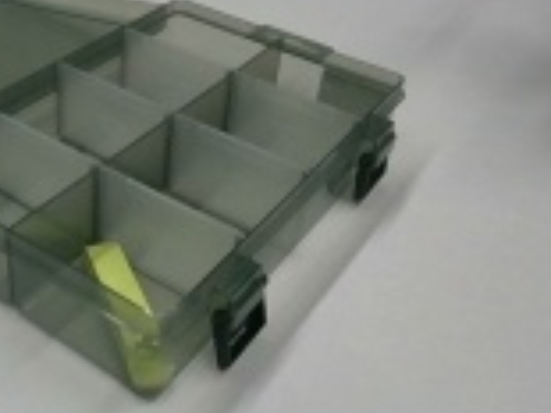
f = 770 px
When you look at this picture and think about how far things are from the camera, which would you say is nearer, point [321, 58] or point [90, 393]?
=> point [90, 393]
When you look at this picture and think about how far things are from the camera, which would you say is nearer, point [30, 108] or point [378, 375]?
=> point [378, 375]
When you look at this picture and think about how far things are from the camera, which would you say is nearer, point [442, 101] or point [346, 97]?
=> point [346, 97]
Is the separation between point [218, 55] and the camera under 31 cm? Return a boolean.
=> false
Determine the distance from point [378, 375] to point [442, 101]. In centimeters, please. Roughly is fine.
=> about 21 cm
